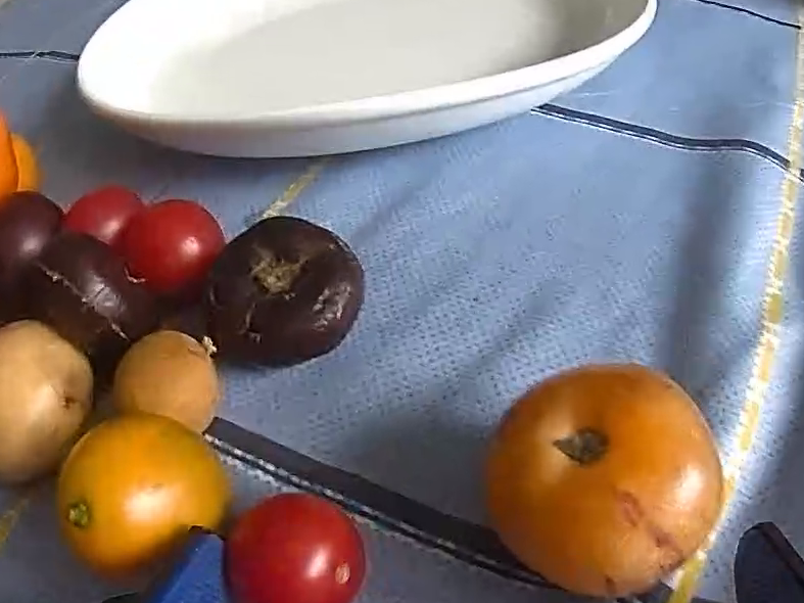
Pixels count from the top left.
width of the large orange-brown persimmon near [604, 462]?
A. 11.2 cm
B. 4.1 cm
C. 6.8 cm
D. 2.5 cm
B. 4.1 cm

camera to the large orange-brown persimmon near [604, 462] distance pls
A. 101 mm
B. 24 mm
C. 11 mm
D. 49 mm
A. 101 mm

